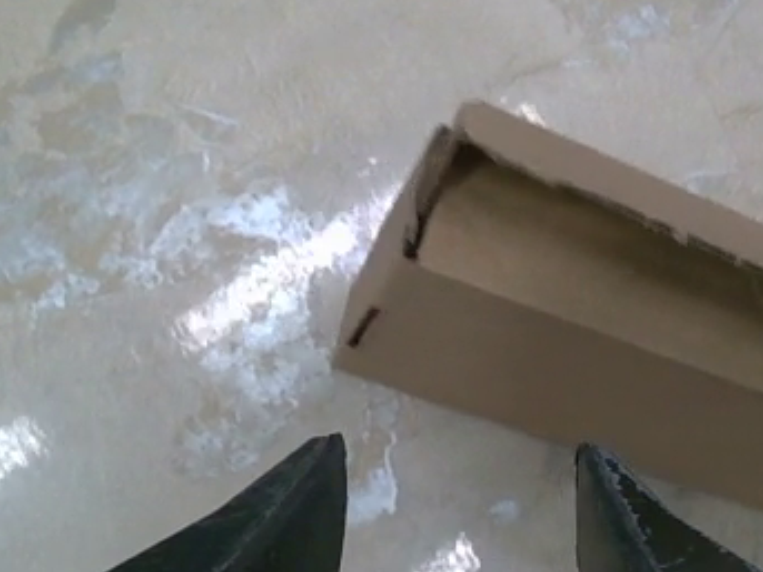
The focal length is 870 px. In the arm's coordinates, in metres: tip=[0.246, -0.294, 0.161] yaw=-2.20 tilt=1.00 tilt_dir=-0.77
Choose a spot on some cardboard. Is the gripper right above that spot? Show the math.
Cardboard: at (552, 292)
Going straight down, the gripper lands at: (375, 451)
Gap right in the image ≈ 0.023 m
Gap up in the image ≈ 0.033 m
Image right, in the arm's axes = (cos(yaw), sin(yaw)) = (cos(-2.20), sin(-2.20)) = (-0.589, -0.808)
Image up, in the arm's axes = (-sin(yaw), cos(yaw)) = (0.808, -0.589)
Move = gap right × image right + gap up × image up = 0.023 × (-0.589, -0.808) + 0.033 × (0.808, -0.589) = (0.013, -0.038) m
Goal = tip + move = (0.246, -0.294) + (0.013, -0.038) = (0.259, -0.332) m
Distance to move = √(0.013² + (-0.038)²) = 0.040 m
Lined up (within 0.02 m)? 0.040 ≥ 0.02, so no
